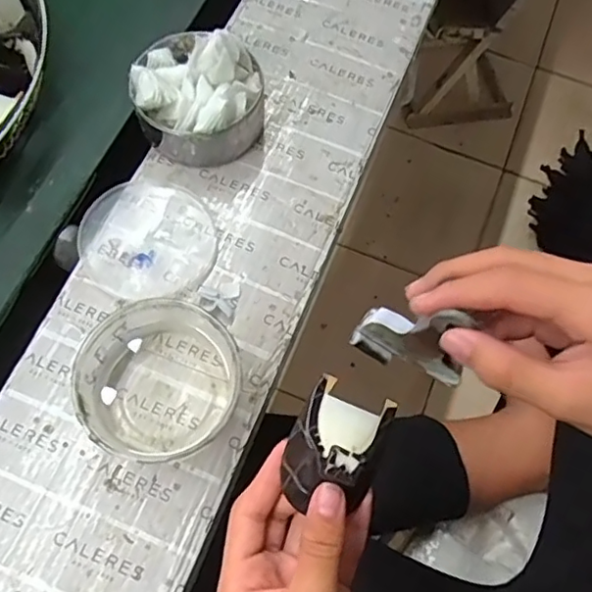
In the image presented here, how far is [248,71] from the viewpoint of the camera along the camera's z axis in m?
0.57

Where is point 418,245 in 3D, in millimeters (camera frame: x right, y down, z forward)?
(316, -131, 1542)

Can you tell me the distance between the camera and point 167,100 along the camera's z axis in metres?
0.53

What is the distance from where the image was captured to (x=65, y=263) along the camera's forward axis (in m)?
0.56

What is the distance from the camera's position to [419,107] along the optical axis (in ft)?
5.55

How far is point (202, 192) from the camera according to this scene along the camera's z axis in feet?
1.82

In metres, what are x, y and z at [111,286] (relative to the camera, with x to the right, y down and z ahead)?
(-0.159, -0.008, 0.513)

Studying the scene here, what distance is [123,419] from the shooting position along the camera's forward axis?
0.46 metres

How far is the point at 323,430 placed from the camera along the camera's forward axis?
0.32 metres

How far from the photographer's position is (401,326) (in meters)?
0.31

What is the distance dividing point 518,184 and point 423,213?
0.30m

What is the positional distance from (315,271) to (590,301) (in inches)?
11.74

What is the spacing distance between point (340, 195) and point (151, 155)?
186mm

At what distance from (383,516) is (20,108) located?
20.83 inches

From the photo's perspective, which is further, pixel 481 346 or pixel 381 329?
pixel 381 329

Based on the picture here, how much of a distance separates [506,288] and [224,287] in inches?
11.53

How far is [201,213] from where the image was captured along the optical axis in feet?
1.80

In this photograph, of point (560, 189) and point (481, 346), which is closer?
point (481, 346)

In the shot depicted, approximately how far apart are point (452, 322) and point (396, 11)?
0.51 m

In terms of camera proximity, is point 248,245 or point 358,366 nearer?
point 248,245

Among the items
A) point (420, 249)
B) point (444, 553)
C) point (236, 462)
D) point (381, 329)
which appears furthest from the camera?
point (420, 249)

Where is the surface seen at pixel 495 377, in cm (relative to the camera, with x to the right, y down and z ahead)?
(9.3, 3.8, 27.6)

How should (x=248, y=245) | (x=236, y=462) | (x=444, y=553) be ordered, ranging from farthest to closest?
(x=444, y=553)
(x=248, y=245)
(x=236, y=462)
